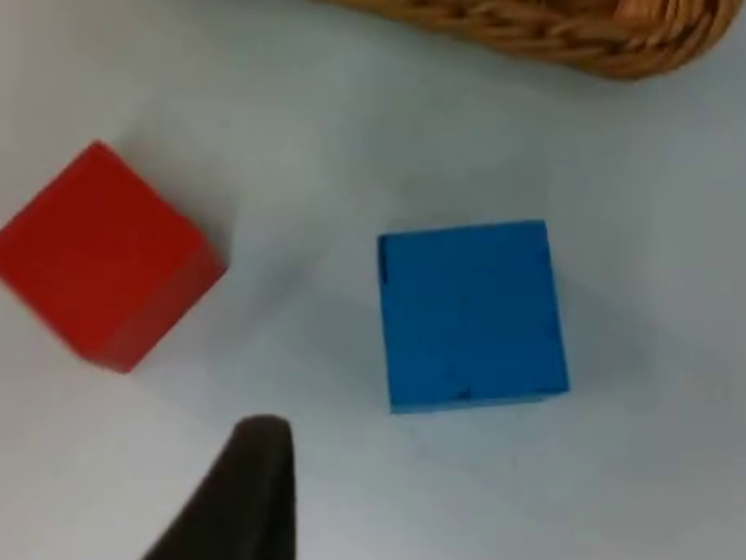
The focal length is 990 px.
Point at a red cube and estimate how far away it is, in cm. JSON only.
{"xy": [98, 253], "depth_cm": 28.5}
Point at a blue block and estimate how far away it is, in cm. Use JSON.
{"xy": [472, 320], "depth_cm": 27.7}
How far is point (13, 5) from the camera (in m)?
0.36
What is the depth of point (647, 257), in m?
0.33
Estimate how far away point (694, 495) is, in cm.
30.8
